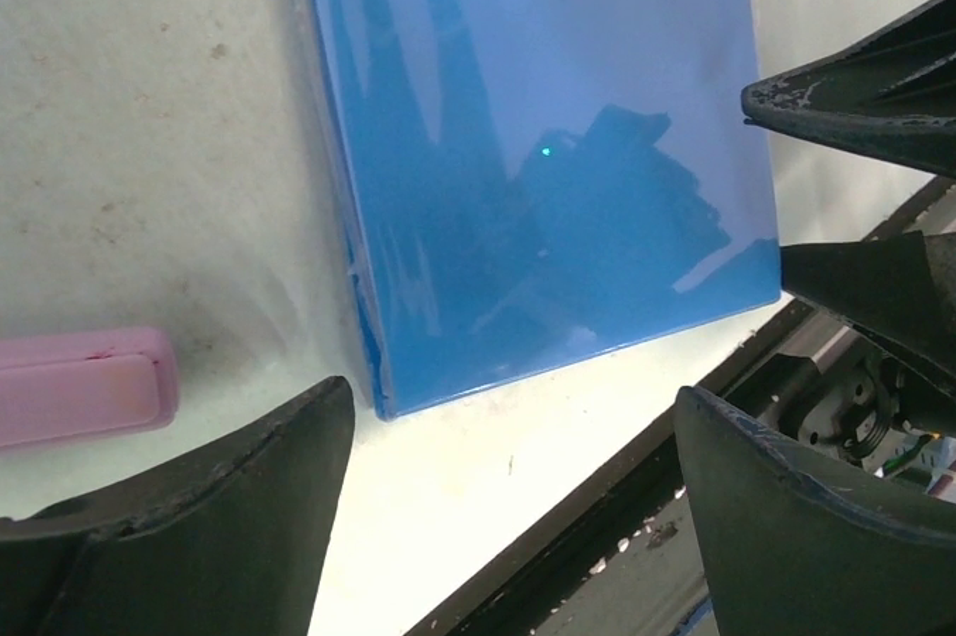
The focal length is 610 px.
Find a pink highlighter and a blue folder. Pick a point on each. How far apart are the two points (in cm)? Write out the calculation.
Pink highlighter: pixel (45, 389), depth ≈ 11.8 cm
Blue folder: pixel (553, 157), depth ≈ 18.1 cm
Offset in the image plane ≈ 12.1 cm
Depth offset = 18.1 - 11.8 = 6.3 cm
Total distance = √(offset in the image plane² + depth offset²) = √(12.1² + 6.3²) = 13.6 cm
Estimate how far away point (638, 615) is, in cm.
24.4
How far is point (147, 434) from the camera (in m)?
0.144
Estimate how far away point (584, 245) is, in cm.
18.9
